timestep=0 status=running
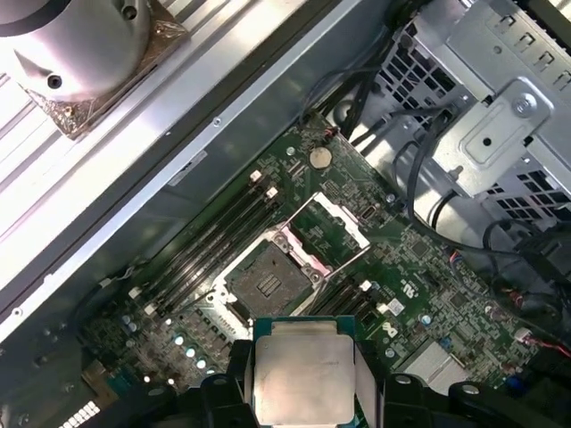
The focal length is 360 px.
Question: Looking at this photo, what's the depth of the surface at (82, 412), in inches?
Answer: ~10.6 in

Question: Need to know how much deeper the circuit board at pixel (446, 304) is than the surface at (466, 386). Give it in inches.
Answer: ~8.5 in

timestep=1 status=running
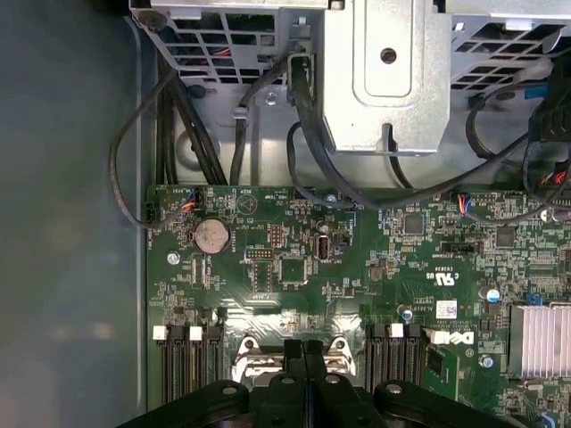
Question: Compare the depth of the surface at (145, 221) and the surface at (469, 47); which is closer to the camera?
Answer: the surface at (469, 47)

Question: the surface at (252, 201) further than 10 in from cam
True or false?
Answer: false

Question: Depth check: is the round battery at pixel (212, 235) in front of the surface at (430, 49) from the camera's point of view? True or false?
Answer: false

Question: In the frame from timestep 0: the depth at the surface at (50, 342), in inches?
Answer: ~10.0 in

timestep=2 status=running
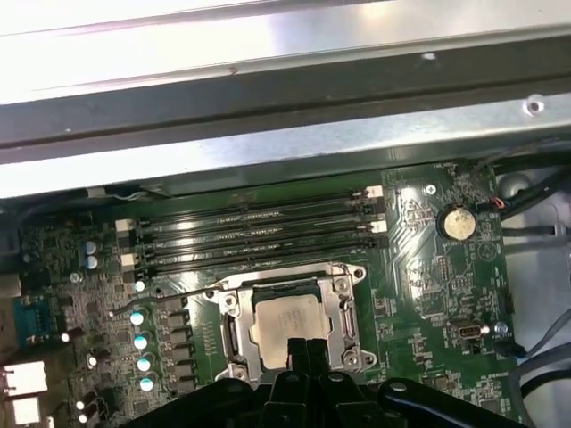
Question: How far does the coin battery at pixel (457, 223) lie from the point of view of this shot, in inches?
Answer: ~8.6 in

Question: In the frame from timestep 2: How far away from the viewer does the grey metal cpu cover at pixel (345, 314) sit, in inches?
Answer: ~8.6 in

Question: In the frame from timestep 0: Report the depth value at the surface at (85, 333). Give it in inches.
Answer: ~12.6 in

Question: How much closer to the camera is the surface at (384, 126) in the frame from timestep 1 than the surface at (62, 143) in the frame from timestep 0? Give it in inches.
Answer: 8.7 in

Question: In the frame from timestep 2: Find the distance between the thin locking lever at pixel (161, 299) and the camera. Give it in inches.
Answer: ~8.6 in

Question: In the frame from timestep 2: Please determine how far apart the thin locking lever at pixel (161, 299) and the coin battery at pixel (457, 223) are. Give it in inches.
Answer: ~7.4 in

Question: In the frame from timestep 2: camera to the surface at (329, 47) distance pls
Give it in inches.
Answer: ~9.7 in

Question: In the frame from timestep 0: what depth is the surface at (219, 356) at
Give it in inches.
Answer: ~12.5 in

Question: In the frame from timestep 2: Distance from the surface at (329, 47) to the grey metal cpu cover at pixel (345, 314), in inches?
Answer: ~7.1 in

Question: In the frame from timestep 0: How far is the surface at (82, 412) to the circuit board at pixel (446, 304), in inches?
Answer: ~12.4 in

